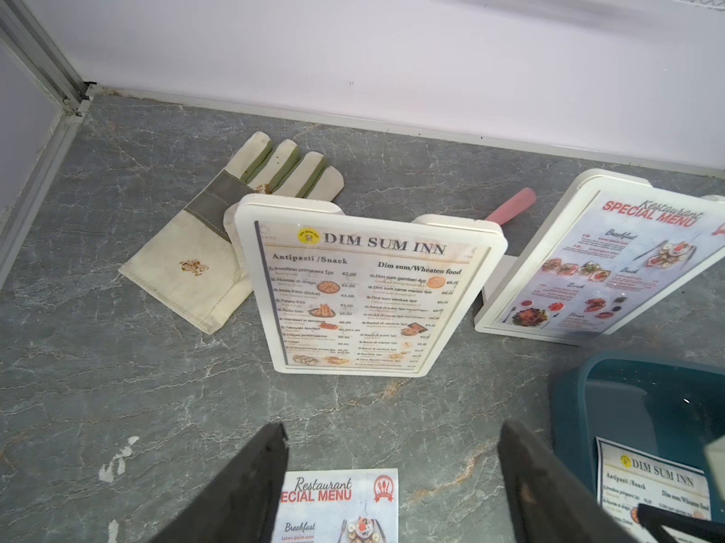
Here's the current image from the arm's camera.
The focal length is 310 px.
Query: If this photo were printed on thin paper and viewed from the printed side, on which side would the pale work glove at (212, 245) be: left or right?
A. left B. right
Result: A
Query: To swap the pale work glove at (212, 245) and the pink handle at (511, 204), which way should someone at the camera slide the pink handle at (511, 204), right or left?
A. right B. left
Result: B
Query: Would nudging the pink handle at (511, 204) a little to the right in the camera's view make the gap between the pink handle at (511, 204) and the gripper larger or smaller?
A. larger B. smaller
Result: A
